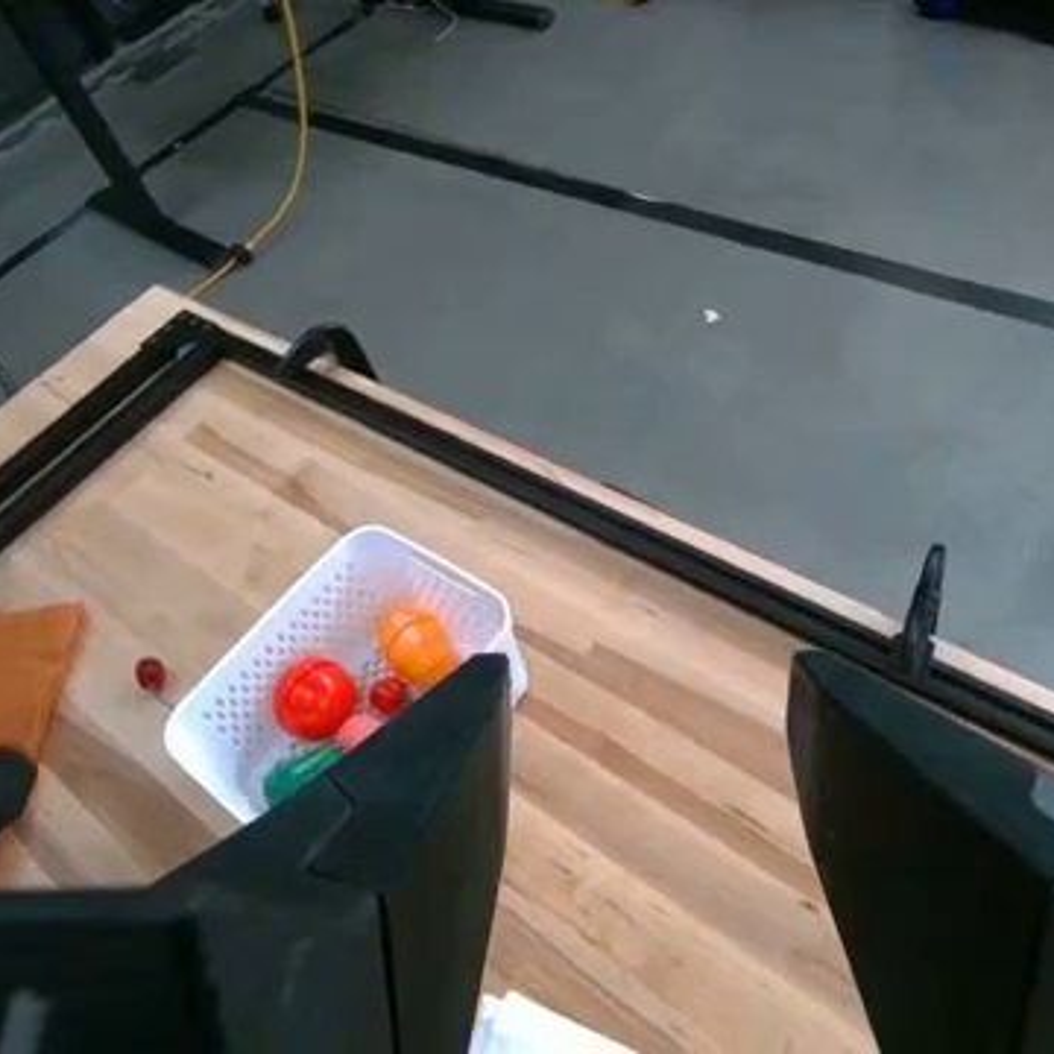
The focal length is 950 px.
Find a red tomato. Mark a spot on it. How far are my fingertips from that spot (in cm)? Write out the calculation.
Where the fingertips would meet: pixel (665, 692), depth ≈ 10.9 cm
Red tomato: pixel (314, 692), depth ≈ 62.0 cm
Ahead = object depth - fingertip depth = 62.0 - 10.9 = 51.1 cm
Right of the fingertips ≈ -17.9 cm
Down from the fingertips ≈ 8.7 cm
Straight-line distance = sqrt(ahead^2 + right^2 + down^2) = sqrt(51.1^2 + (-17.9)^2 + 8.7^2) = 54.8 cm
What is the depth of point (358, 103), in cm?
308.8
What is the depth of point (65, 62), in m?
2.590
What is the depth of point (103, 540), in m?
0.816
